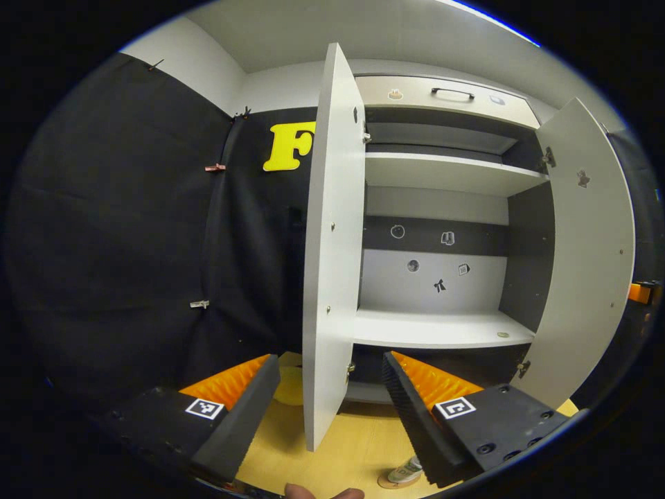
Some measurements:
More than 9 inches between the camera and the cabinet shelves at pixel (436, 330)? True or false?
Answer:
true
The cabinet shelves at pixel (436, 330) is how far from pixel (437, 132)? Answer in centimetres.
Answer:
63.5 centimetres
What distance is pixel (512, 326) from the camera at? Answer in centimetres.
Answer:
44.1 centimetres
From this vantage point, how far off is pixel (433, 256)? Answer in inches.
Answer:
26.5 inches
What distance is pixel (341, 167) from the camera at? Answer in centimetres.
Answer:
23.8 centimetres
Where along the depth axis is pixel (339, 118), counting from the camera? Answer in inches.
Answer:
8.6 inches
